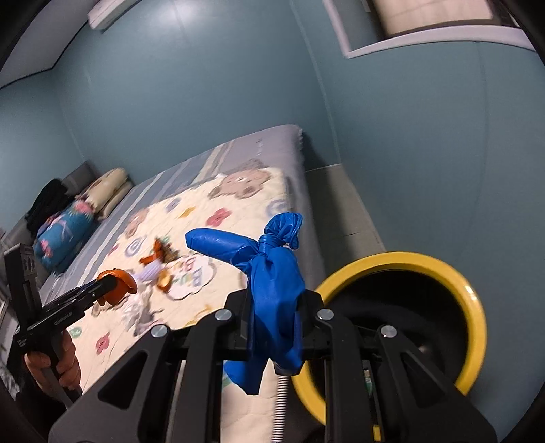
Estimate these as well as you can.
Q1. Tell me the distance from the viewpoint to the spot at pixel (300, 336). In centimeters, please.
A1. 7.0 centimeters.

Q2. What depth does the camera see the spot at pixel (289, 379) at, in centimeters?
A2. 22.5 centimeters.

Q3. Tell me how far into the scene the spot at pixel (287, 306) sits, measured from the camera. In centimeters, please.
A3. 8.4 centimeters.

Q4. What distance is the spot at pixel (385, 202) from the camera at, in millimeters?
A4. 770 millimeters.

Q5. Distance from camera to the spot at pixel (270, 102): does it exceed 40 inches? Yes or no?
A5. Yes.

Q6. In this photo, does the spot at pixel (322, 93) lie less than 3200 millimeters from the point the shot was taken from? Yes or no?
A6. Yes.

